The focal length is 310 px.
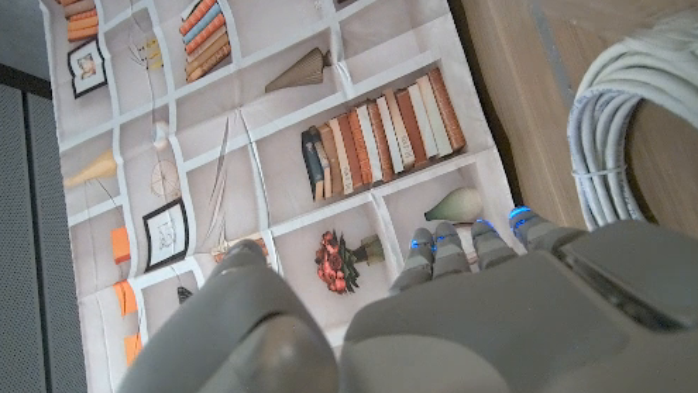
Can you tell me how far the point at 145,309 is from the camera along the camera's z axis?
602mm

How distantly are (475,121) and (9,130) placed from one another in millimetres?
1597

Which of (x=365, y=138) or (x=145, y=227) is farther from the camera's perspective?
(x=145, y=227)

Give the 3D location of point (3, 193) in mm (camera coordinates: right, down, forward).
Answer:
(-1156, -9, 1117)

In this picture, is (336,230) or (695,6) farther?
(336,230)

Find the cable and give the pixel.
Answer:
[681, 110]

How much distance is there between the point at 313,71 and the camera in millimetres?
543

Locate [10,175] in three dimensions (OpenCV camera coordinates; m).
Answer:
(-1.167, -0.067, 1.149)

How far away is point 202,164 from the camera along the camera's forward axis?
598 millimetres

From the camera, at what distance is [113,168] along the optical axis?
2.163 ft

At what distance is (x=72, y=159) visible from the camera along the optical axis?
697 millimetres

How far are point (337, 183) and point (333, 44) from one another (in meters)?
0.228

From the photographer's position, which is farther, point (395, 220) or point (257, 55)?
point (257, 55)

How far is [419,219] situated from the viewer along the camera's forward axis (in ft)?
1.524

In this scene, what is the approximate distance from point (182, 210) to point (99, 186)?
0.212 meters

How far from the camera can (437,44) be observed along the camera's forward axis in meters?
0.476

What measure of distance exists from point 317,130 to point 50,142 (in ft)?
4.404

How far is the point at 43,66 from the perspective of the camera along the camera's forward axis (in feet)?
4.339
